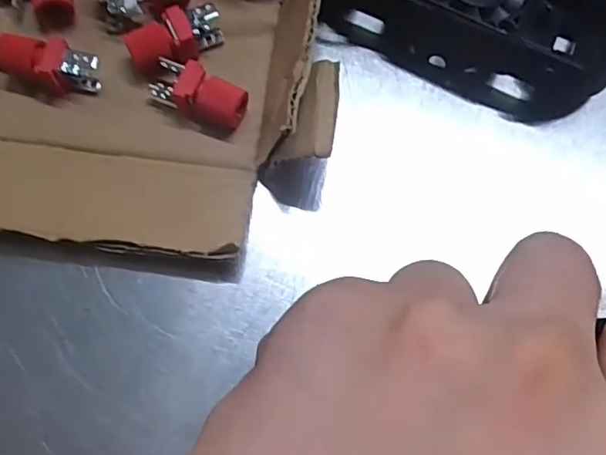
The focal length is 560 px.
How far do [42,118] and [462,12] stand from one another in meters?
0.149

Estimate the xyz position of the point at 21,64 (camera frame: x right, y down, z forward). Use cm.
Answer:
(-9.4, -5.5, 18.8)

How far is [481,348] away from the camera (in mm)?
99

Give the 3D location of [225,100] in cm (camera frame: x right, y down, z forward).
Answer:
(-2.6, -4.2, 18.6)

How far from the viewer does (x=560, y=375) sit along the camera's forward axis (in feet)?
0.317

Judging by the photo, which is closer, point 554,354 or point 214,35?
point 554,354

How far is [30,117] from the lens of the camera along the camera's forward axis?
0.196 meters

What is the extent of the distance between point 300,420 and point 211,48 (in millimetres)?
148

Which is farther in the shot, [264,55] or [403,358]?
[264,55]

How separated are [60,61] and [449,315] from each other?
0.156m

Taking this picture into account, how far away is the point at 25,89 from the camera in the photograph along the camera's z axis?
0.200 m

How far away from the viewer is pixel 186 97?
186 mm

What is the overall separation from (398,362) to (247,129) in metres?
0.118

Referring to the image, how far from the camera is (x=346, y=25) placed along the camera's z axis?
0.213 meters

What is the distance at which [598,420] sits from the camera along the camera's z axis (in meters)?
0.095

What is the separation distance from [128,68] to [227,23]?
40 millimetres

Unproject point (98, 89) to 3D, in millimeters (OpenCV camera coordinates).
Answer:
(-73, -49, 199)

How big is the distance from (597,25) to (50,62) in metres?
0.194

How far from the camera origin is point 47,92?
198mm

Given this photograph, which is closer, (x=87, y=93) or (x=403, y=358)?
(x=403, y=358)

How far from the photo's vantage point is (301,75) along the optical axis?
0.171 metres
